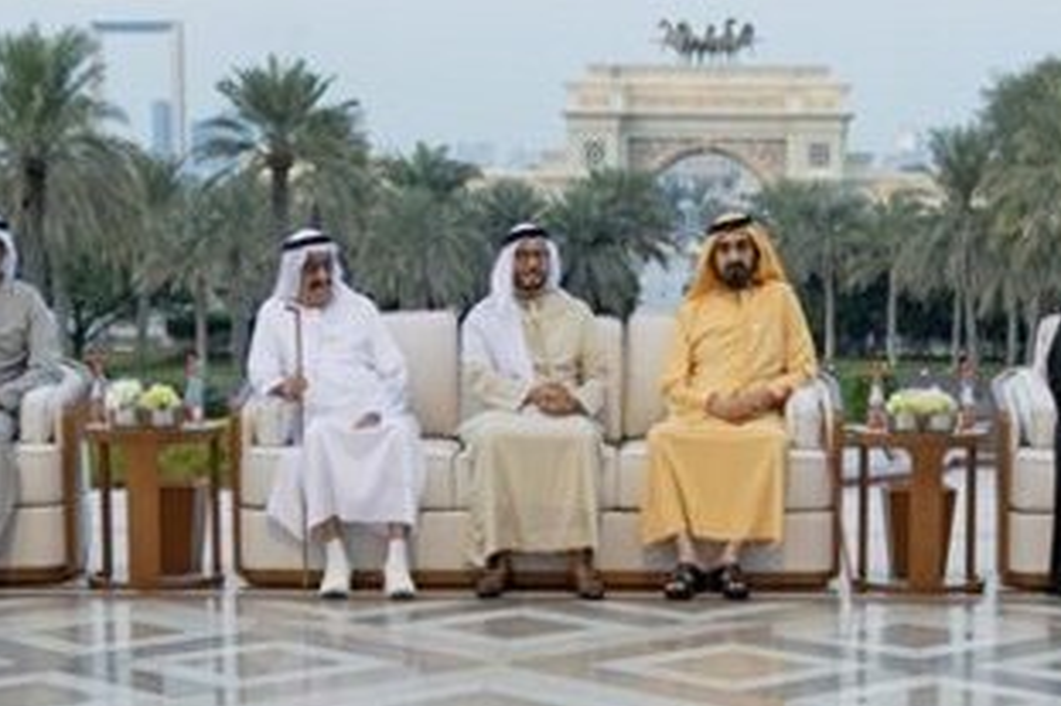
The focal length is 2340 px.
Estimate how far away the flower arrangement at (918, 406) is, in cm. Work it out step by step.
Endpoints: (884, 408), (960, 409)
Real span ≈ 24.9 cm
Span in pixels = √((960 - 884)² + (409 - 408)²) = 76 px
Depth = focal length × real span / span in pixels = 2340 × 24.9 / 76 = 766.7 cm
